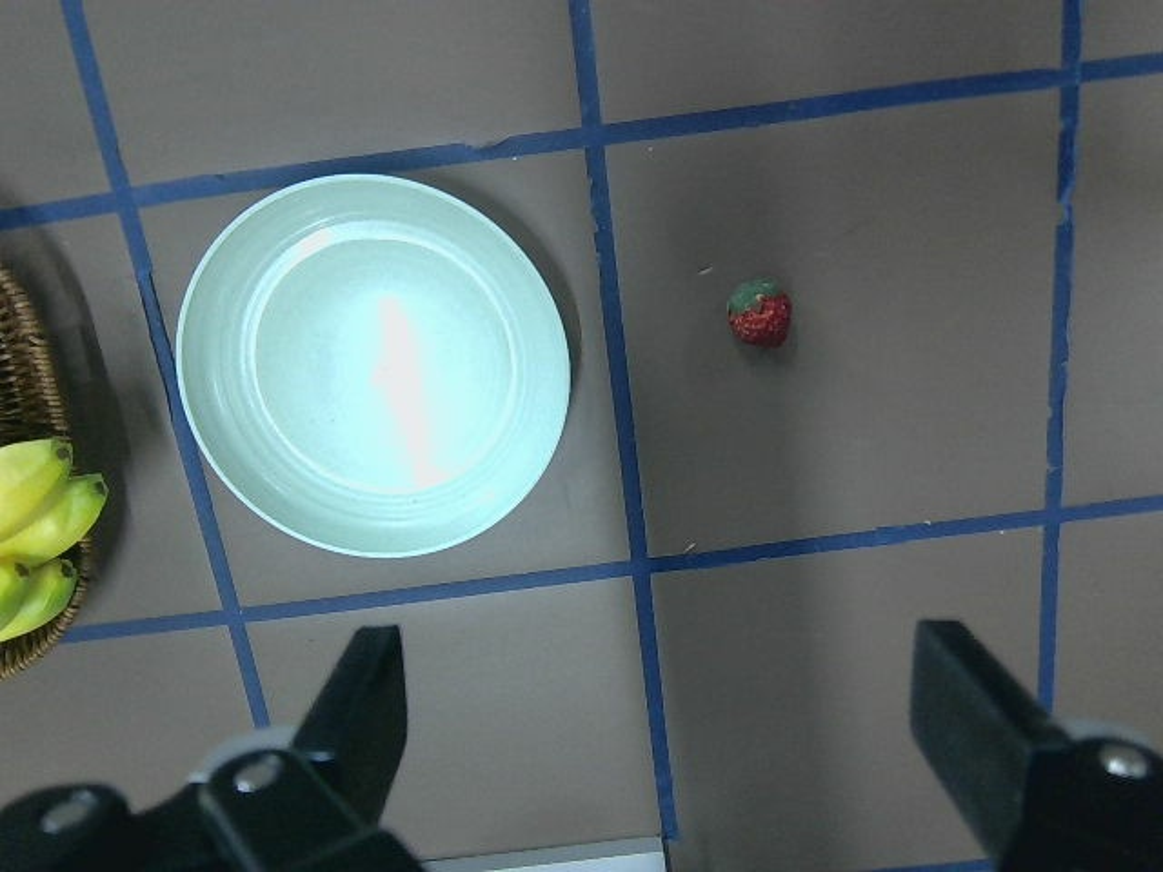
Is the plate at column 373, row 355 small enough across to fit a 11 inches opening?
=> yep
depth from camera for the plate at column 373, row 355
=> Maybe 44.6 centimeters.
